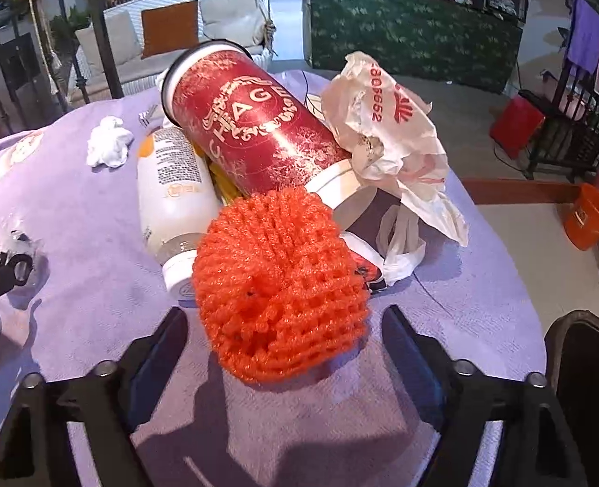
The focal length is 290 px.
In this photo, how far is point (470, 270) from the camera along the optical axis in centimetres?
16.1

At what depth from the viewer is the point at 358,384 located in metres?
0.128

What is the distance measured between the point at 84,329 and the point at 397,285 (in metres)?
0.206

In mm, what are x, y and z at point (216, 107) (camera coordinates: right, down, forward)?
(-52, -85, 161)

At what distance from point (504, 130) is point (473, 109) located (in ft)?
1.554

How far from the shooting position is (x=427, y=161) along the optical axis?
114 millimetres

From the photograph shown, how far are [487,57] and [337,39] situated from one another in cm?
134.3

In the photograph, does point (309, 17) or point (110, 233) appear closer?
point (110, 233)

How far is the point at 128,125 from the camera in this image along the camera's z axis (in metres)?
0.304

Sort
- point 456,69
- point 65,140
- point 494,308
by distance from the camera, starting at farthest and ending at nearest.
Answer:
point 456,69, point 65,140, point 494,308

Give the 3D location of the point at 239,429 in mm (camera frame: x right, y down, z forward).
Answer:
(-28, 90, 115)

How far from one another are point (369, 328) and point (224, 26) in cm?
169.5

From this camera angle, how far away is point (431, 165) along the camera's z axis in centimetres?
11.4

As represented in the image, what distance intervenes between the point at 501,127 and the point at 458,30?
1.086 m

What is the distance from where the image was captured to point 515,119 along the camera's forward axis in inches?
44.08

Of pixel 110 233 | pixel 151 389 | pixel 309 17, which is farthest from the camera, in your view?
pixel 309 17

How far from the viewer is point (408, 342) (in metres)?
0.090

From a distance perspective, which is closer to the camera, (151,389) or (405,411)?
(151,389)

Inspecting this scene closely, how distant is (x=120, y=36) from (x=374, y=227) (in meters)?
1.957

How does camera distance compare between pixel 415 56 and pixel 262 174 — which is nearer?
pixel 262 174

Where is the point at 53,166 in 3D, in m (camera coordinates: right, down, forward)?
(-0.329, -0.102, 0.270)

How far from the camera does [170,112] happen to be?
0.196 meters

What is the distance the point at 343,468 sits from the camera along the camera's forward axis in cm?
10.1
